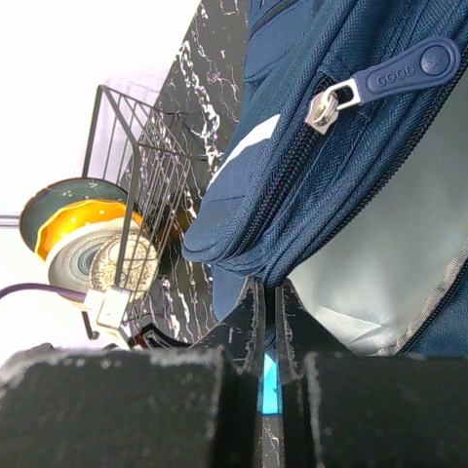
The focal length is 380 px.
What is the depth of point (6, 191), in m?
0.81
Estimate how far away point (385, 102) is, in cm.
12.5
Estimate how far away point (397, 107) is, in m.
0.12
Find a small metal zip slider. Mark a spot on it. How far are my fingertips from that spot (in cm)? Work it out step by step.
Where the fingertips would meet: at (271, 288), depth: about 14.9 cm
Small metal zip slider: at (426, 65), depth: about 11.3 cm
Ahead = object depth - fingertip depth = 11.3 - 14.9 = -3.6 cm
Right of the fingertips: about 4.7 cm
Down from the fingertips: about -7.1 cm
Total distance = sqrt(ahead^2 + right^2 + down^2) = sqrt((-3.6)^2 + 4.7^2 + (-7.1)^2) = 9.2 cm
